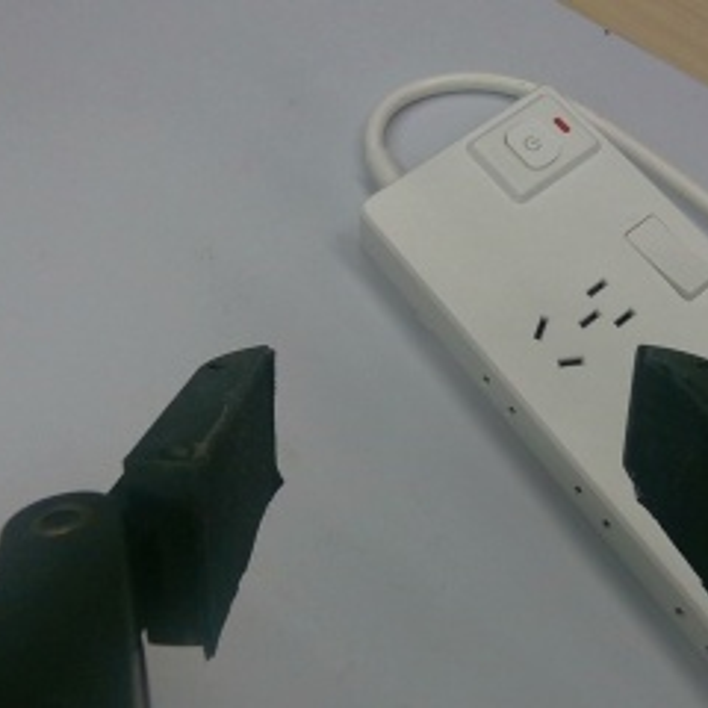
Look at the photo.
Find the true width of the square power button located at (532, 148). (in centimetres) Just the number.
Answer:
2.6
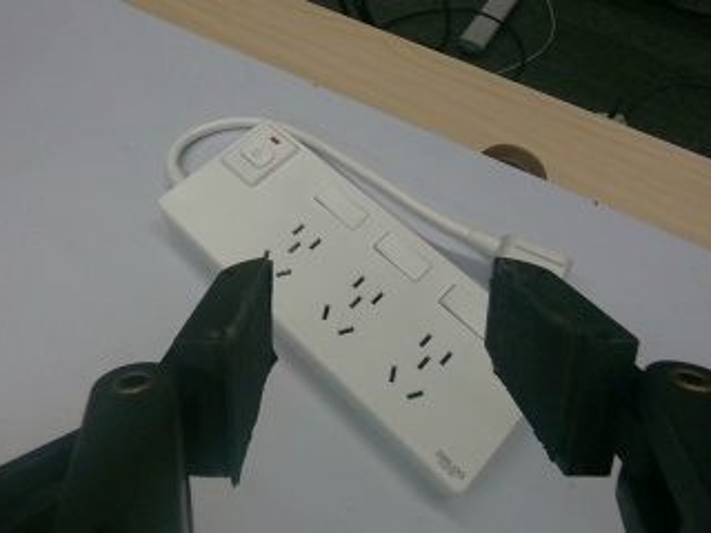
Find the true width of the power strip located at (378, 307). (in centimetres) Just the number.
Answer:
8.6
